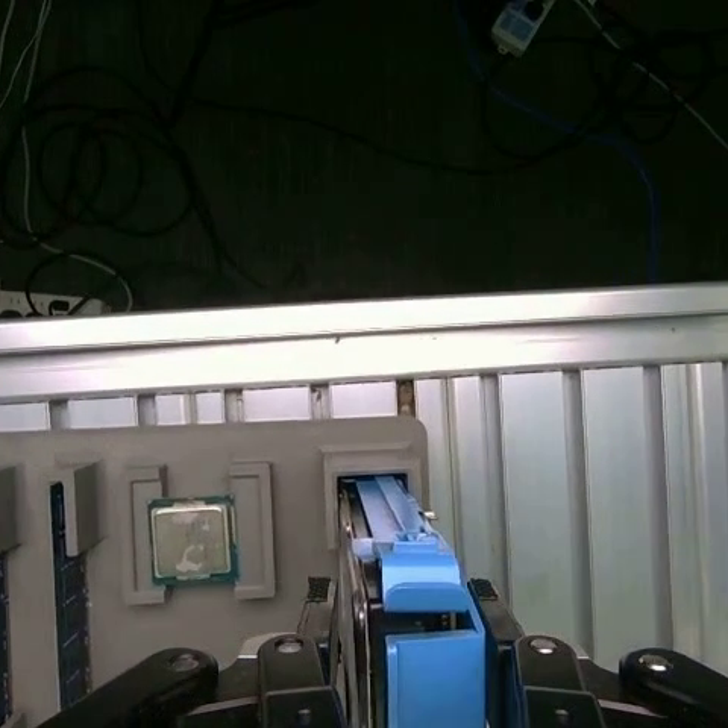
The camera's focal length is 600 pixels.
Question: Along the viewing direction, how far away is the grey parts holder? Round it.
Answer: about 0.26 meters

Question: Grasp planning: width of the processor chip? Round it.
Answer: about 0.04 meters

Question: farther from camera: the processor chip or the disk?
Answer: the processor chip

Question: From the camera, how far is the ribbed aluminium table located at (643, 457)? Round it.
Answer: about 0.29 meters

